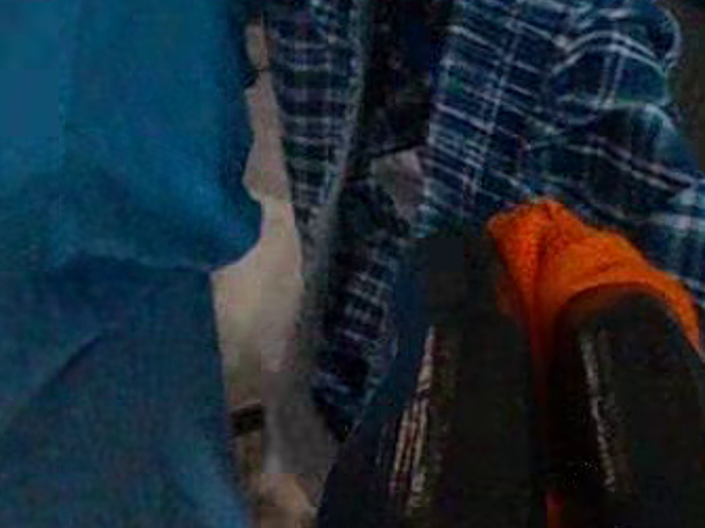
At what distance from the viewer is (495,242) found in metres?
0.088

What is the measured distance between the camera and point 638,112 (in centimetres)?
19.5

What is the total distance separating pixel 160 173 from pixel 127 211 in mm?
20

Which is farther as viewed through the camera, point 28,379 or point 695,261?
point 28,379

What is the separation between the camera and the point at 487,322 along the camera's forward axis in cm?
7.4

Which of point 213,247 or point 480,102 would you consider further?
point 213,247

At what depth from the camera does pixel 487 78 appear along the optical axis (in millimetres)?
226

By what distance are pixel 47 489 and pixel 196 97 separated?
0.444 feet

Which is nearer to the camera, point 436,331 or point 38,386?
point 436,331

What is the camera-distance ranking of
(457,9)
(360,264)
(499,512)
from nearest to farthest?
(499,512) → (457,9) → (360,264)

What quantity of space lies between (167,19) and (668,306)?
24.6 centimetres

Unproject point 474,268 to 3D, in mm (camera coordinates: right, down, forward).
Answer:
(12, 0, 81)

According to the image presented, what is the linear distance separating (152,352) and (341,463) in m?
0.234

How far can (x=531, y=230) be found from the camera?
9.2cm

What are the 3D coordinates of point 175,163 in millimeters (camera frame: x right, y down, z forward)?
(-60, -35, 304)

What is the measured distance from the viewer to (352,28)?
265 millimetres

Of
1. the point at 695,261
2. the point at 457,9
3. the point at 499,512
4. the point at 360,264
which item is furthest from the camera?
the point at 360,264

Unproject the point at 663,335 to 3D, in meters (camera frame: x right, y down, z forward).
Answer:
(0.026, 0.006, 0.070)

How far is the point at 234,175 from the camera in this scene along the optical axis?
0.334 meters

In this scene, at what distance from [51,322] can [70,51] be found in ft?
0.261

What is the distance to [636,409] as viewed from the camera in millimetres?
64

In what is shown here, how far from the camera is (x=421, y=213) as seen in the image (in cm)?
25.4
